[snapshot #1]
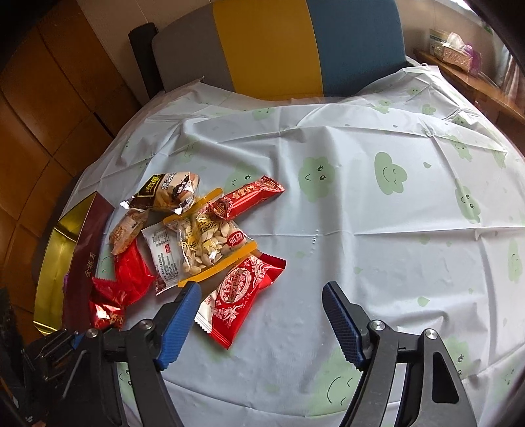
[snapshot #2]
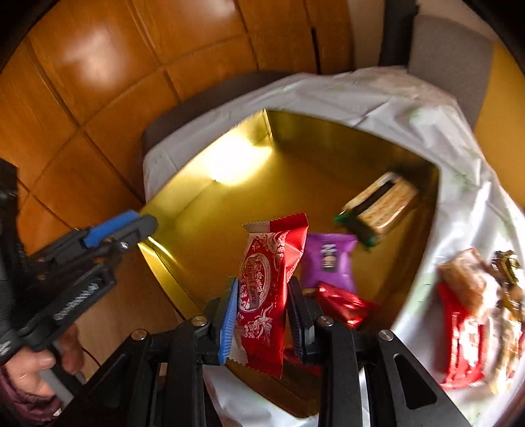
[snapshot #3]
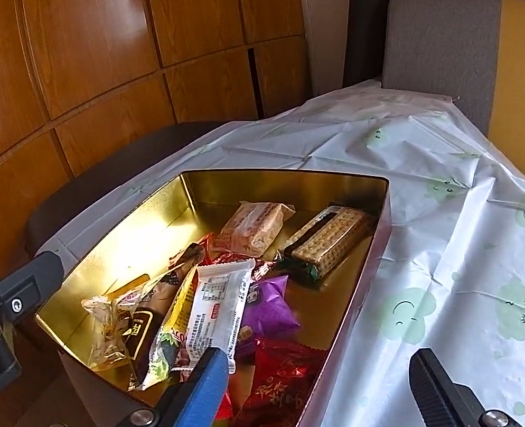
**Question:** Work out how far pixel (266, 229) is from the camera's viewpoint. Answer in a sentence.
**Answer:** The estimated depth of pixel (266, 229) from the camera is 32.4 cm.

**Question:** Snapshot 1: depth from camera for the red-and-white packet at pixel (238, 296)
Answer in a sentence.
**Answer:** The depth at the red-and-white packet at pixel (238, 296) is 16.3 cm.

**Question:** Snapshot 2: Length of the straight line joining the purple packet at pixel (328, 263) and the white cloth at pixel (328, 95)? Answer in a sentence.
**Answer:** The Euclidean distance from the purple packet at pixel (328, 263) to the white cloth at pixel (328, 95) measures 39.7 cm.

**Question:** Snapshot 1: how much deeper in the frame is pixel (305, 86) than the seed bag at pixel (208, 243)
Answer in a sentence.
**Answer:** Behind the seed bag at pixel (208, 243), at a greater camera distance, sits pixel (305, 86), by 46.2 cm.

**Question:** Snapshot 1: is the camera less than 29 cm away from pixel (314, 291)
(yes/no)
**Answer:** yes

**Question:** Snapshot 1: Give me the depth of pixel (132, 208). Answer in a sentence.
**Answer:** From the lens, pixel (132, 208) is about 23.6 cm away.

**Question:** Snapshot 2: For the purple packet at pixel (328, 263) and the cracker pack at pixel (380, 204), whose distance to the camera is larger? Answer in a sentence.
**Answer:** Between the cracker pack at pixel (380, 204) and the purple packet at pixel (328, 263), the one that lies farther from the camera is the cracker pack.

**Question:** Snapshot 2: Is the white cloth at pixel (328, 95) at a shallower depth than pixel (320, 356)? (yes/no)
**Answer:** no

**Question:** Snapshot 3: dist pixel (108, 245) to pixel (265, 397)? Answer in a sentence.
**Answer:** The real-world distance between pixel (108, 245) and pixel (265, 397) is approximately 25.6 cm.

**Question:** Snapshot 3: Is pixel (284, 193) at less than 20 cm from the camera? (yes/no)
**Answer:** no

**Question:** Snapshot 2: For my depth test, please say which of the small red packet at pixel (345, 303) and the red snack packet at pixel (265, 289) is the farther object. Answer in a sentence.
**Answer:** Ranking the small red packet at pixel (345, 303) and the red snack packet at pixel (265, 289) by depth, the farther comes out as the small red packet.

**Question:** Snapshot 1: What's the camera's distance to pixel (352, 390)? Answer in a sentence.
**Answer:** Seen from the camera, pixel (352, 390) lies at a depth of 11.1 cm.

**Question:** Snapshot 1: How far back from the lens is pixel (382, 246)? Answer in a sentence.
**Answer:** Judging by eye, pixel (382, 246) is 16.7 cm from the camera.

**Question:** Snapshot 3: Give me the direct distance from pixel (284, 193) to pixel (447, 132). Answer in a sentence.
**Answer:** distance from pixel (284, 193) to pixel (447, 132) is roughly 33.8 cm

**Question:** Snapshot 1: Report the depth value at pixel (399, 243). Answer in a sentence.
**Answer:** Pixel (399, 243) is at a depth of 16.2 cm.

